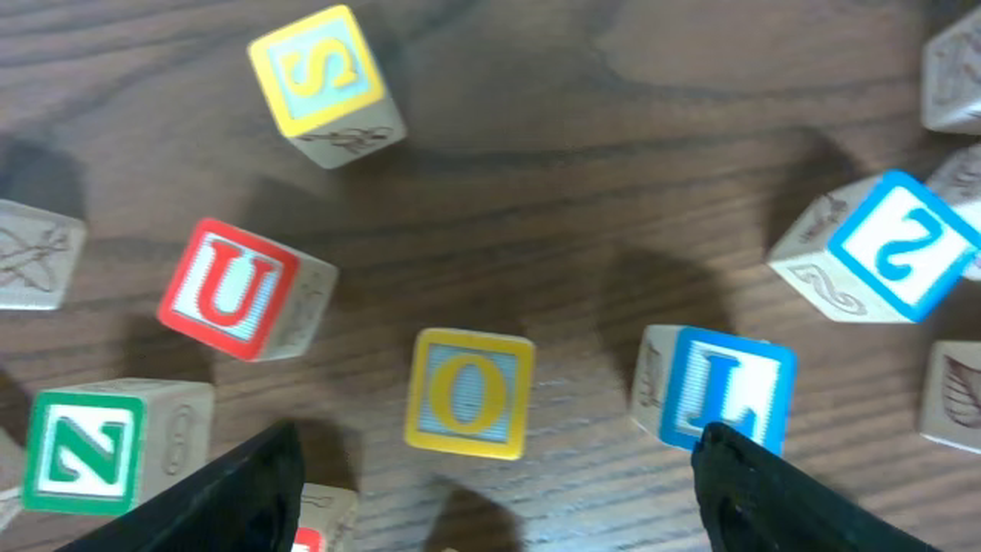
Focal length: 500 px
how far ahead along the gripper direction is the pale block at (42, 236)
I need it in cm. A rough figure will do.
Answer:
7 centimeters
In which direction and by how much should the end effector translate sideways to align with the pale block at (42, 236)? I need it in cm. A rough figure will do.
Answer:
Left: 13 centimeters
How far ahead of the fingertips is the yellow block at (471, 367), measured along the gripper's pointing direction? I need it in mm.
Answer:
32 millimeters
